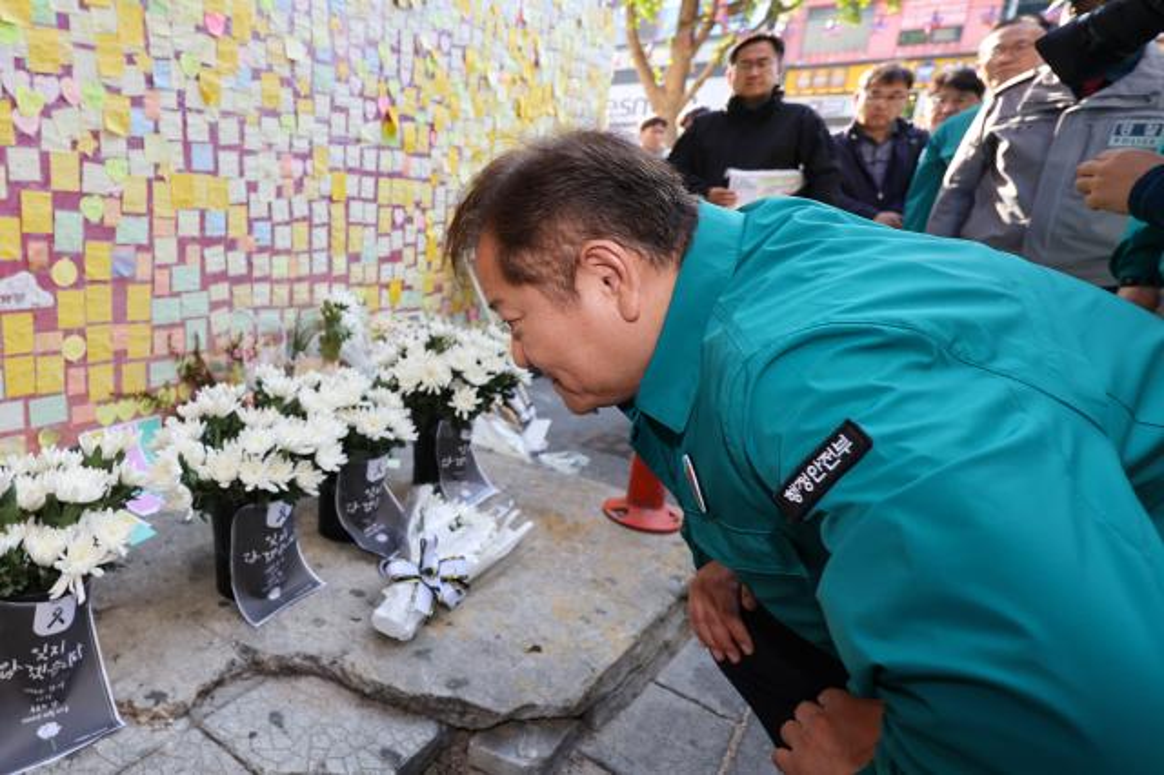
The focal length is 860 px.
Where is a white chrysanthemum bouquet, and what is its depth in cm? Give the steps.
Pixel: (242, 452)
Opposite edges: (159, 455), (342, 448)
Size in the image = sqrt((342 - 159)^2 + (455 - 448)^2) = 183 px
Physical size: about 34.9 cm
Depth = focal length * physical size / size in the image = 860 * 34.9 / 183 = 164.0 cm
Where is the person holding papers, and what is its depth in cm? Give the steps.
Pixel: (757, 131)
Opposite edges: (742, 202), (773, 35)
Size in the image = sqrt((773 - 742)^2 + (202 - 35)^2) = 170 px
Physical size: about 53.7 cm
Depth = focal length * physical size / size in the image = 860 * 53.7 / 170 = 271.7 cm
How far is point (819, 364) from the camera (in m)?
0.879
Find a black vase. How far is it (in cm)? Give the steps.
Pixel: (222, 548)
Opposite edges: (222, 506), (228, 599)
Size in the image = sqrt((228 - 222)^2 + (599 - 506)^2) = 93 px
Physical size: about 18.1 cm
Depth = focal length * physical size / size in the image = 860 * 18.1 / 93 = 167.4 cm
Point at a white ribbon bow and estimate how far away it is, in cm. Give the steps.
Pixel: (431, 577)
Opposite edges: (381, 563), (468, 590)
Size in the image = sqrt((468 - 381)^2 + (590 - 563)^2) = 91 px
Physical size: about 18.5 cm
Depth = focal length * physical size / size in the image = 860 * 18.5 / 91 = 174.8 cm
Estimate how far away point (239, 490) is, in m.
1.590
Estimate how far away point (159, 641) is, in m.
1.584
